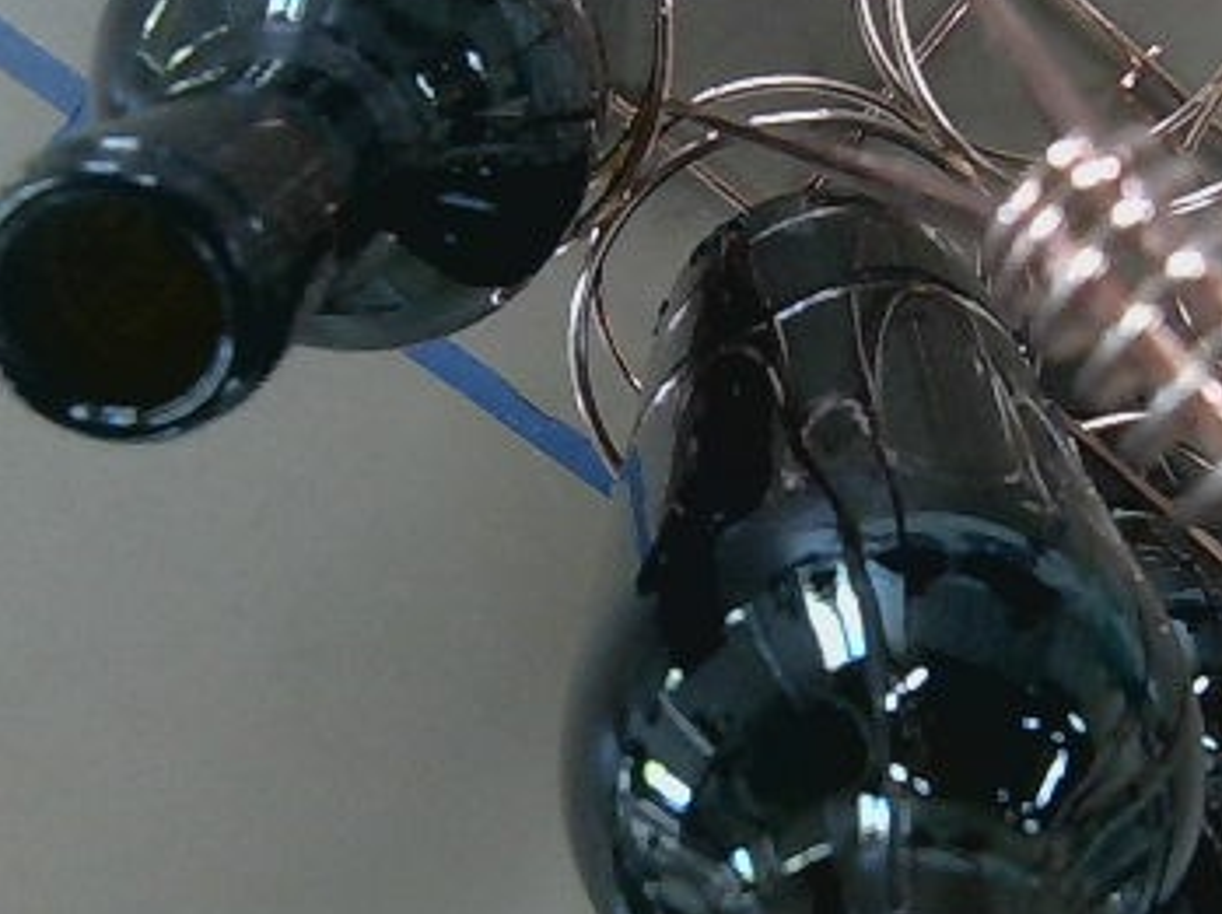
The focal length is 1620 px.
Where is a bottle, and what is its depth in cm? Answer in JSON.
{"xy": [334, 148], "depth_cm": 19.8}
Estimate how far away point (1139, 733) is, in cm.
17.8
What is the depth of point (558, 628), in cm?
43.2
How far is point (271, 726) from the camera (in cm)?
43.7
